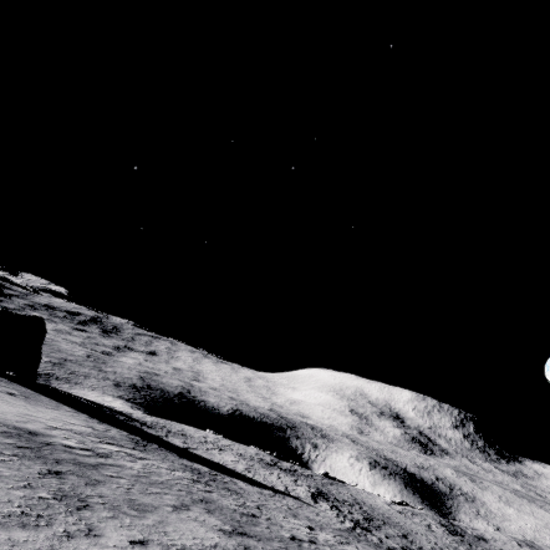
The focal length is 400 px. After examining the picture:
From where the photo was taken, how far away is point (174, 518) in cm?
1043

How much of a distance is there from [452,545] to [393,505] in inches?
423

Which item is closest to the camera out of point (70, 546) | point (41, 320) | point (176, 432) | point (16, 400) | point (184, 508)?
point (70, 546)

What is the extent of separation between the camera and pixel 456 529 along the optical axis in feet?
162

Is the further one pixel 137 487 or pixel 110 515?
pixel 137 487

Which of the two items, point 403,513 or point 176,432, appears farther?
point 403,513

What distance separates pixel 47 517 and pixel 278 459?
5171 centimetres

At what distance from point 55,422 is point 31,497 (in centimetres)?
1483

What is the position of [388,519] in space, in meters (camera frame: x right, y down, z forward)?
(11.81, 25.95, 40.61)

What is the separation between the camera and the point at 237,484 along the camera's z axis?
27094 millimetres

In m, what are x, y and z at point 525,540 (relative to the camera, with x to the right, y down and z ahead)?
(38.23, 41.21, 60.23)

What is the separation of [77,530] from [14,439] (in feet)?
25.7

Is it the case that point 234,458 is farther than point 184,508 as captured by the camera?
Yes

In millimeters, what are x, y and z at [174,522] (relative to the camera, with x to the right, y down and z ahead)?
(-2717, 6698, 10079)

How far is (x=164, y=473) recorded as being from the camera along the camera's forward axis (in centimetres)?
1739

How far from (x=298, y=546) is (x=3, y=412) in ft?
47.6

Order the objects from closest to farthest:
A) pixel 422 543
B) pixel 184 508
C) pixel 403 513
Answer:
pixel 184 508
pixel 422 543
pixel 403 513

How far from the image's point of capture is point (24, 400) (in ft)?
82.4

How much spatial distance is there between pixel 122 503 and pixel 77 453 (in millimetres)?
5778

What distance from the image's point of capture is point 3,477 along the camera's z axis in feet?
28.4

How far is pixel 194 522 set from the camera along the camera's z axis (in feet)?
35.4

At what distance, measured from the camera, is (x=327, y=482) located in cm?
4948

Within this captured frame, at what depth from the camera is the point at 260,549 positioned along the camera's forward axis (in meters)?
10.6
